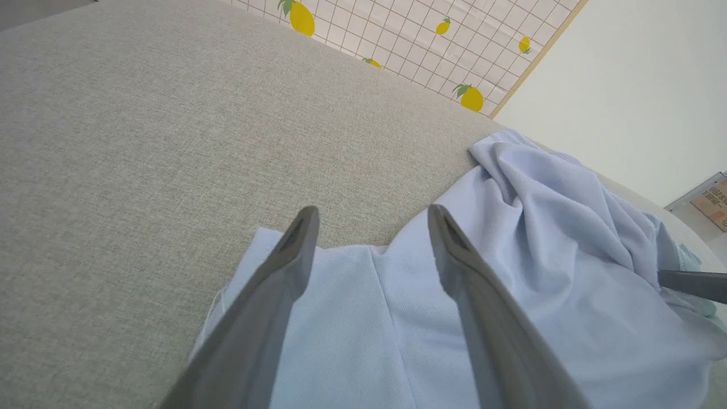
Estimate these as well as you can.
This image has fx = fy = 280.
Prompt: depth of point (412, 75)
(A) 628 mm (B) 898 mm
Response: B

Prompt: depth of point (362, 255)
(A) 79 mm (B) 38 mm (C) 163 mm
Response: C

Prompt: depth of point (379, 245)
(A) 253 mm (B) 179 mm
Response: B

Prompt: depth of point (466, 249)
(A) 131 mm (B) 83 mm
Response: B

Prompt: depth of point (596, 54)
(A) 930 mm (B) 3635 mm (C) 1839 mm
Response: A

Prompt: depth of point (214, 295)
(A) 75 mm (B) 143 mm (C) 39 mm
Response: B

